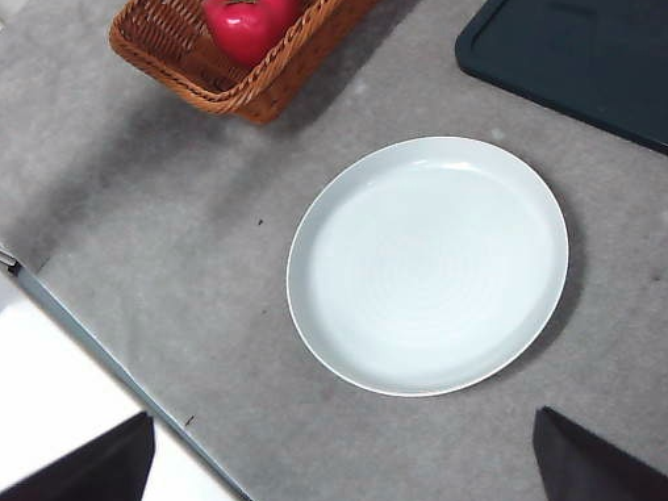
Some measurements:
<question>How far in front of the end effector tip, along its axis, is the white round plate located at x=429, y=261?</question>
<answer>roughly 27.3 centimetres</answer>
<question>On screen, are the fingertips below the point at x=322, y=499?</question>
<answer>no</answer>
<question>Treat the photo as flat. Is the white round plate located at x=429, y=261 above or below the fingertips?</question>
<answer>above</answer>
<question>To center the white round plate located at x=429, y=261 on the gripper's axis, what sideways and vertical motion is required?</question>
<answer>right 5.7 centimetres, down 5.6 centimetres</answer>
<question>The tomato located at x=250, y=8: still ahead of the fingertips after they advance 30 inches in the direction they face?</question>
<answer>no</answer>
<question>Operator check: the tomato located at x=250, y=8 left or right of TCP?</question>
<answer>left</answer>
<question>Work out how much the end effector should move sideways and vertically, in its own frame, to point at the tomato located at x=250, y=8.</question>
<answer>left 7.2 centimetres, up 10.6 centimetres</answer>
